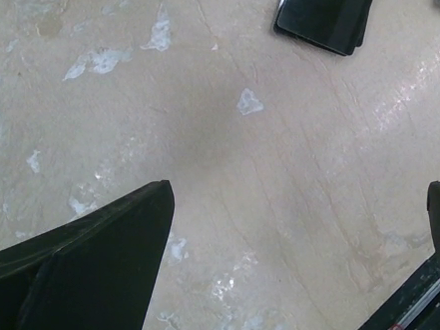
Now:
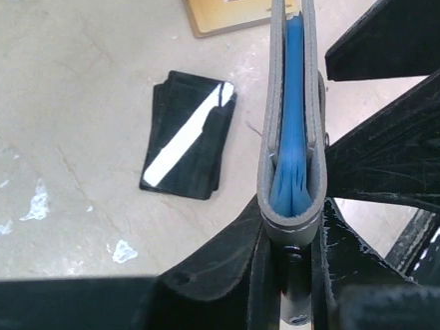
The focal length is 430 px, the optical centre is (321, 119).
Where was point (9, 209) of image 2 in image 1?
[129, 34]
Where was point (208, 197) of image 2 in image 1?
[349, 52]
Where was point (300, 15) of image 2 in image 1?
moved
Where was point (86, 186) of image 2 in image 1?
[212, 20]
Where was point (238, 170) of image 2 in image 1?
[382, 28]
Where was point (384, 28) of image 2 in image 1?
moved
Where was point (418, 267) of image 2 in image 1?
out of view
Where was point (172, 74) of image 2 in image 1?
out of view
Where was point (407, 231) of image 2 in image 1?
out of view
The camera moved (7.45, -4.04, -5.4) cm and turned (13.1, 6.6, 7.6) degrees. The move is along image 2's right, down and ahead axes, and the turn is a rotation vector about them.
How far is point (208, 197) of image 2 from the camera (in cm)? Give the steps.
Match in image 1: (349, 52)
Lens distortion: small
With the camera's turn undone = (349, 52) rotated by (-13.1, -6.6, -7.6) degrees = (297, 151)
Shift in x = 297 − 208 = 89 px
Pixels from centre = 297 − 321 = -24 px
Depth = (focal length × move right − pixels from centre × move ahead) ÷ shift = (430 × 7.45 − (-24) × (-5.4)) ÷ 89 = (3203.5 − 129.6) ÷ 89 = 3073.9 ÷ 89 = 34.5 cm
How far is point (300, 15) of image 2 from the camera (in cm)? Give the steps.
Match in image 1: it moved, so can't triangulate
Depth by eye ≈ 12.5 cm
